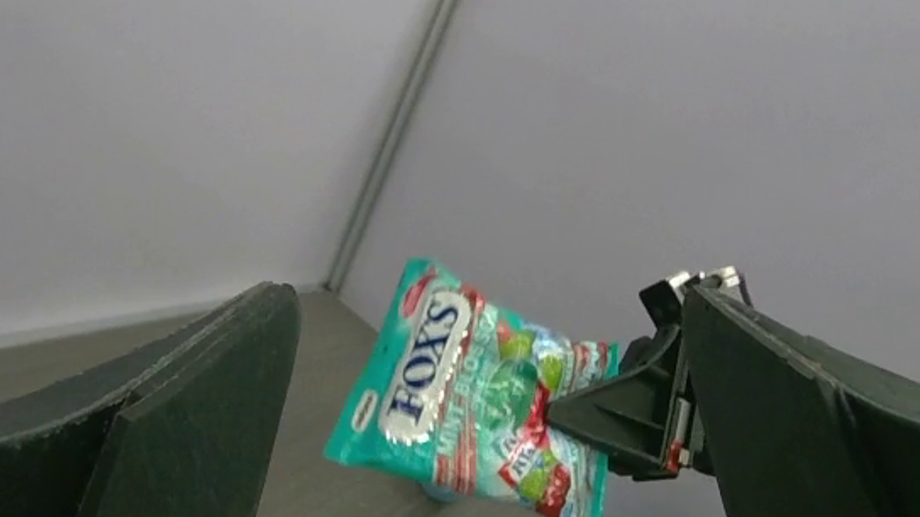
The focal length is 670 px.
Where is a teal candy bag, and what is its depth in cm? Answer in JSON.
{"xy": [460, 380], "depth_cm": 39.6}
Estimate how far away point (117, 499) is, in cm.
7.8
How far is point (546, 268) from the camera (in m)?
0.969
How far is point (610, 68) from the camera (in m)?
0.906
